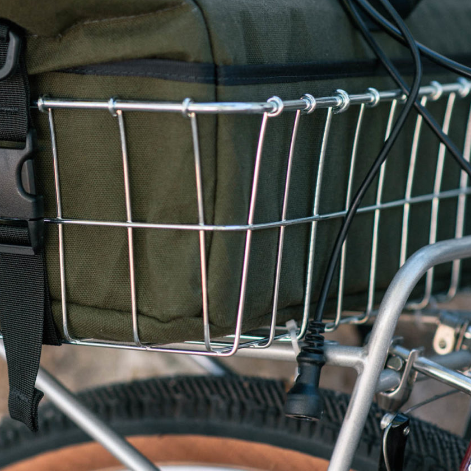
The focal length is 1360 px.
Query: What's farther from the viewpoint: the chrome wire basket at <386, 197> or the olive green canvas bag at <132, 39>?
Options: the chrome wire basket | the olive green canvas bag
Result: the chrome wire basket
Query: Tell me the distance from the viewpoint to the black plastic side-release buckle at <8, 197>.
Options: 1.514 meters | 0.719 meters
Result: 0.719 meters
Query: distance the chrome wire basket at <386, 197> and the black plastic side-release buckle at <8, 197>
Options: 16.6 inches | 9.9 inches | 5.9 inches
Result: 9.9 inches
